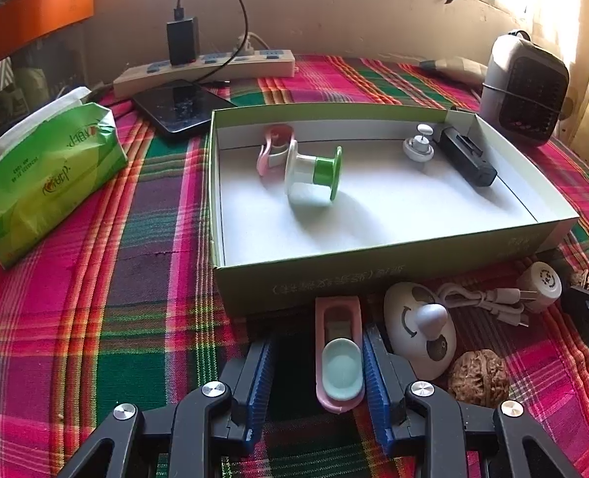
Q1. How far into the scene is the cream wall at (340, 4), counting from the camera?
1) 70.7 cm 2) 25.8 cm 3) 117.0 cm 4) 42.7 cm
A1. 4)

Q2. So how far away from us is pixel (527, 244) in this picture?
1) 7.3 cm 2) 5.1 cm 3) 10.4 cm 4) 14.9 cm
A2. 4)

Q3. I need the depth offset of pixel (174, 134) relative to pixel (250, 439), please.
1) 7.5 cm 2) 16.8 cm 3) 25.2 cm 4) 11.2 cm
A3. 2)

